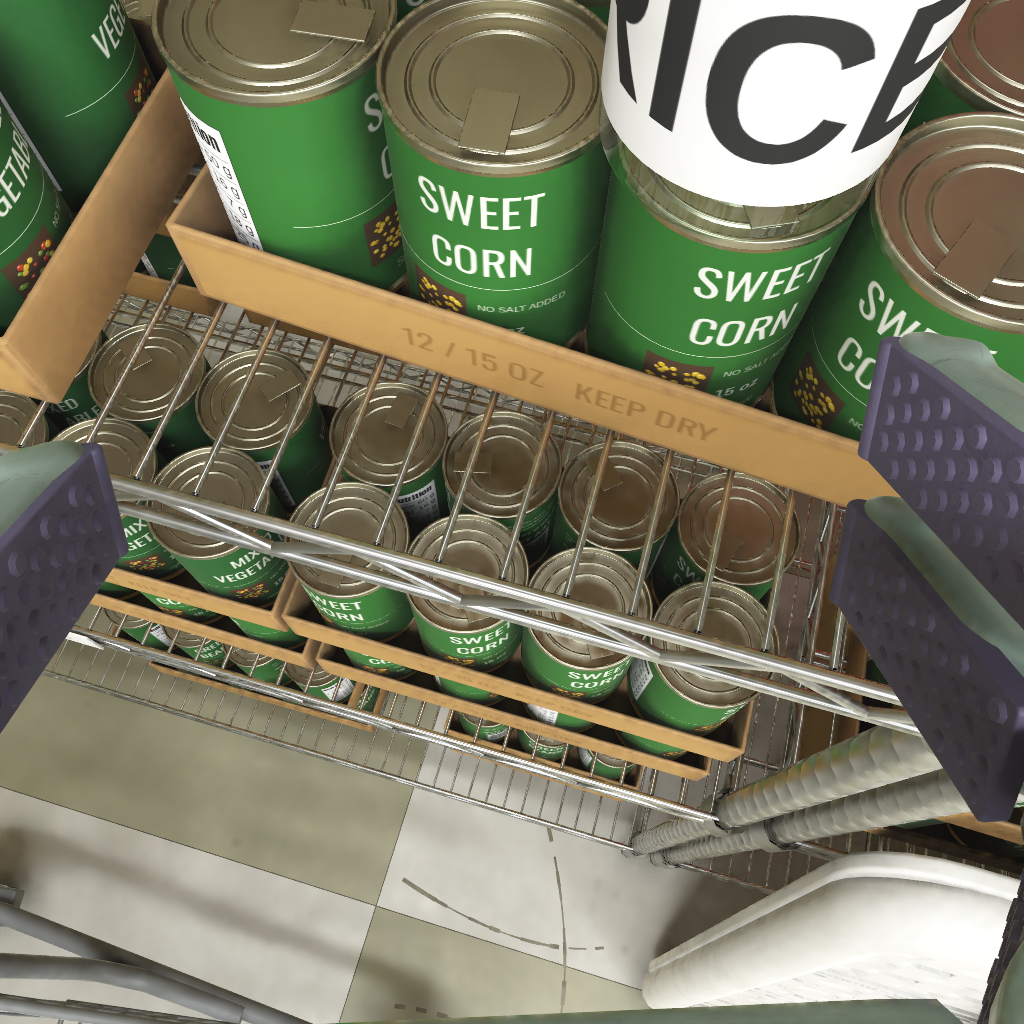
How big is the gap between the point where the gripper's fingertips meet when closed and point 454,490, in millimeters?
427

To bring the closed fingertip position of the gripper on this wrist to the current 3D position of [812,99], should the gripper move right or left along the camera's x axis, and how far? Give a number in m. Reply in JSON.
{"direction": "right", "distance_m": 0.069}

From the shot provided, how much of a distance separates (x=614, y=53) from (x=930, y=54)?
0.072 metres

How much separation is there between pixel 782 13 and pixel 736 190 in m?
0.048

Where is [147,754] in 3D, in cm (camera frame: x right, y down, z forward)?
(-53.5, 35.6, 131.0)

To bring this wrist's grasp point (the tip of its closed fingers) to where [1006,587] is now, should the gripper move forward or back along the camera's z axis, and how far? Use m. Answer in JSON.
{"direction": "back", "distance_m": 0.032}

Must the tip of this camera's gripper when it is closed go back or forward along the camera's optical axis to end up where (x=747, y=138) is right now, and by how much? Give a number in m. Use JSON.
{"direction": "forward", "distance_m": 0.075}

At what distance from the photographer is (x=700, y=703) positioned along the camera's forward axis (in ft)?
1.643

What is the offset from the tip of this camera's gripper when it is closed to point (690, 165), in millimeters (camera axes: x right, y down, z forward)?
(47, -83, 88)

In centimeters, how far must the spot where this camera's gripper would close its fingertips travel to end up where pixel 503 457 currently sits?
43.6

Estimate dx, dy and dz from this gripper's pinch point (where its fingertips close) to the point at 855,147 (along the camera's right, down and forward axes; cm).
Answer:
(8.4, -8.4, 8.0)

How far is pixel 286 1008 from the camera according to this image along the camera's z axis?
1183 millimetres

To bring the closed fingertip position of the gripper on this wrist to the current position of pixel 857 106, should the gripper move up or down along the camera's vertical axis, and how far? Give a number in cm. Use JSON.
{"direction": "up", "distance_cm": 8.8}

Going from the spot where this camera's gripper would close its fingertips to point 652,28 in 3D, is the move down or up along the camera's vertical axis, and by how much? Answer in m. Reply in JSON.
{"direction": "up", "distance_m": 0.105}

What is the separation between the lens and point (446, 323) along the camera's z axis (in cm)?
31.9

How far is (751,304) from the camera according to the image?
0.268 meters

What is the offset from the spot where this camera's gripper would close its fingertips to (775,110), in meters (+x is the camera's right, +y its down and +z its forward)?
(0.062, -0.087, 0.066)

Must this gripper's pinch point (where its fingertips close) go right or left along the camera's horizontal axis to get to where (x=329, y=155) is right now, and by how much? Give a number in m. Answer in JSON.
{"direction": "left", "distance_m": 0.055}

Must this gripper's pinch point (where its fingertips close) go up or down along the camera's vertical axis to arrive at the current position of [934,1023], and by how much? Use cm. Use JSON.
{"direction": "down", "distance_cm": 2.6}

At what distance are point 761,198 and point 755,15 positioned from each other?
0.162 ft
